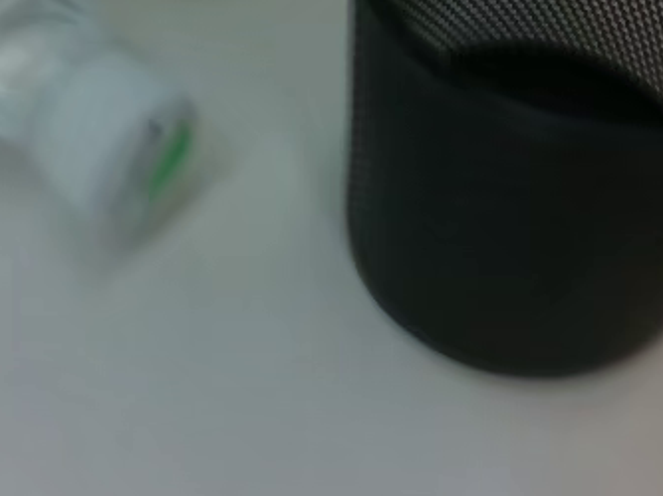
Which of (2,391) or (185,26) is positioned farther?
(185,26)

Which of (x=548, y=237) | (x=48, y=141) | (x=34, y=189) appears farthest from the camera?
(x=34, y=189)

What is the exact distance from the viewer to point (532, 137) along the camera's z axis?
6.66 inches

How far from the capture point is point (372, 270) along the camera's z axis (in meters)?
0.254

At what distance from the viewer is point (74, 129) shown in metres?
0.236

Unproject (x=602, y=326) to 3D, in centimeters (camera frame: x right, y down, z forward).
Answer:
(5.1, 1.5, 23.0)

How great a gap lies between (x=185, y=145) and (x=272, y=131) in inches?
1.62

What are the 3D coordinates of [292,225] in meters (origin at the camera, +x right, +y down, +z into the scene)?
(-0.009, -0.005, 0.274)

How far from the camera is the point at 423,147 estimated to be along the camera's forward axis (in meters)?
0.192

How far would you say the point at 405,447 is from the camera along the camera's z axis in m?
0.254

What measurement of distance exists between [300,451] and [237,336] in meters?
0.029

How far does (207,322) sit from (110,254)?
1.10 inches

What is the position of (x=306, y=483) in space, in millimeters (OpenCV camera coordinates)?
(-5, 48, 251)

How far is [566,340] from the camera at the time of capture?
235 millimetres

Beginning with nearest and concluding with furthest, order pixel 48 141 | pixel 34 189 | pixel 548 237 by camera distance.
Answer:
pixel 548 237 → pixel 48 141 → pixel 34 189

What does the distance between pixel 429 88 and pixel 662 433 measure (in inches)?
4.57

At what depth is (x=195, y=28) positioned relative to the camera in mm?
295

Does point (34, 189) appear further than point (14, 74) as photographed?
Yes

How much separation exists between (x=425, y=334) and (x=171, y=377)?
55 mm

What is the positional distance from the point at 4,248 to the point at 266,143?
2.56 inches

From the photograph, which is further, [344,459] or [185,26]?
[185,26]

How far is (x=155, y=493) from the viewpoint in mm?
250

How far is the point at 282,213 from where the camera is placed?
27.5 cm
